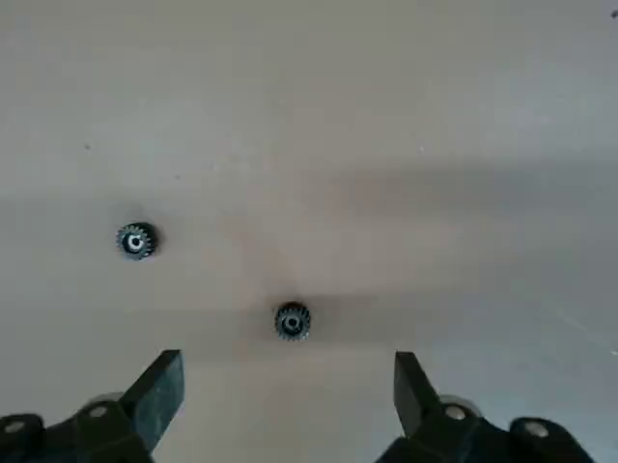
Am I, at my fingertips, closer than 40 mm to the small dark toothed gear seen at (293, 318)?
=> No.
